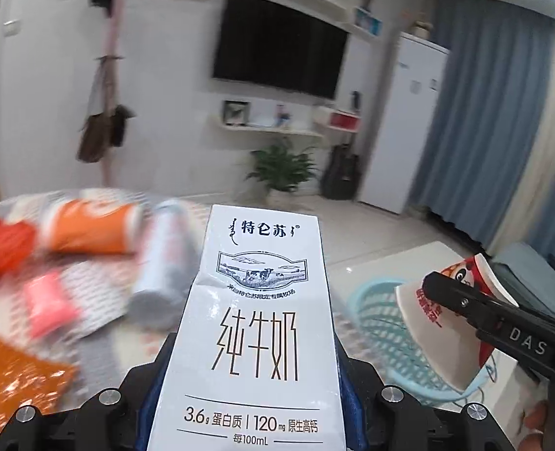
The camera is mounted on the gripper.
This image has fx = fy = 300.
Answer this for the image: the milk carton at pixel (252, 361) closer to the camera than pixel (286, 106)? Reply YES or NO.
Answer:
YES
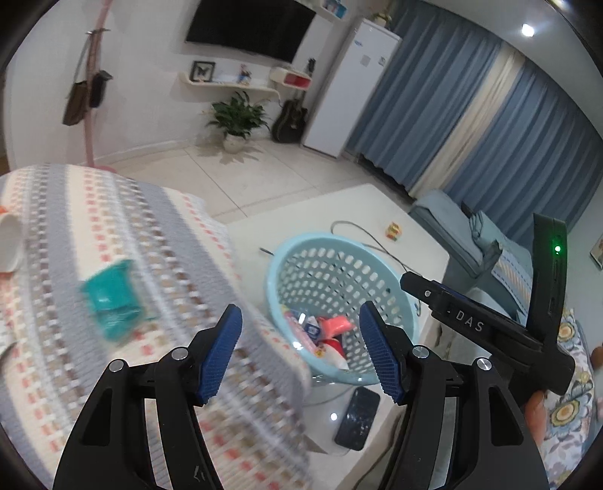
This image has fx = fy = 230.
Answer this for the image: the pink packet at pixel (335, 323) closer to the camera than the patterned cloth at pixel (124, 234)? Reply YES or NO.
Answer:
NO
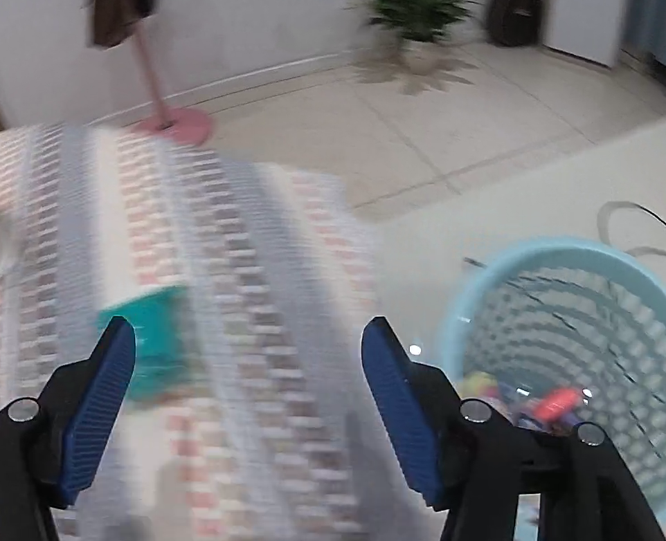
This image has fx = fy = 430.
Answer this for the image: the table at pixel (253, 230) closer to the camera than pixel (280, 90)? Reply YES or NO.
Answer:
YES
